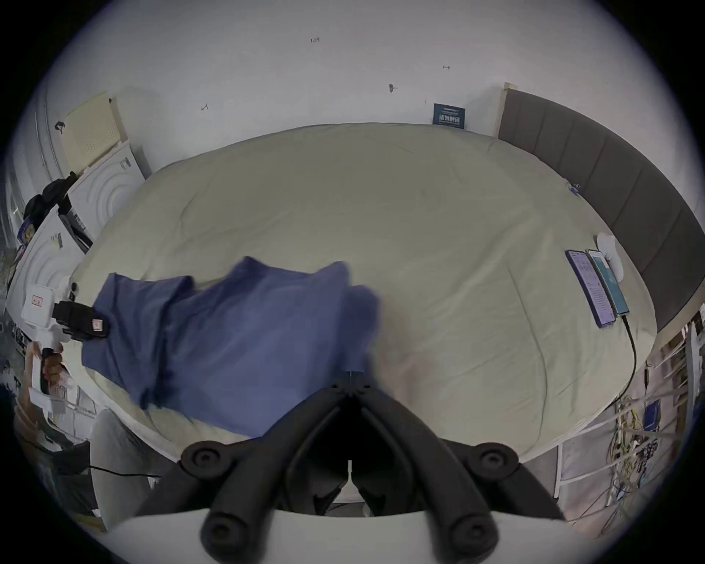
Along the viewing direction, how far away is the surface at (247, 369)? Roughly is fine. 6 in
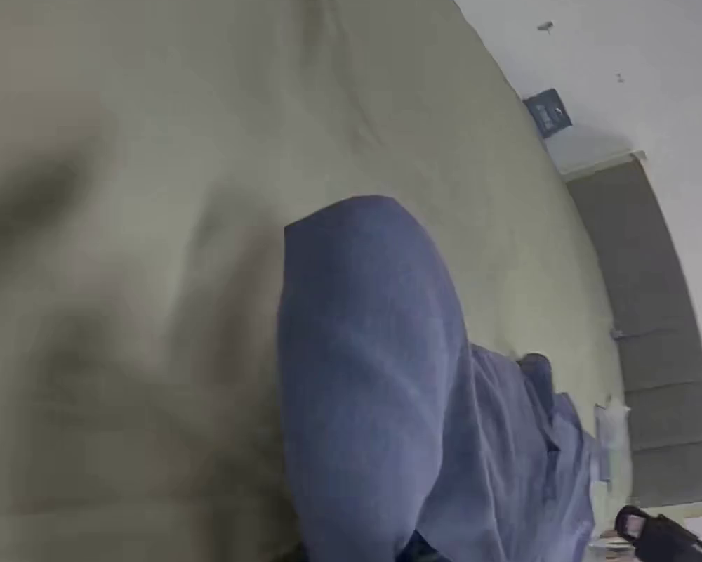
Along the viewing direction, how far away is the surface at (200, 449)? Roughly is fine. 4 in
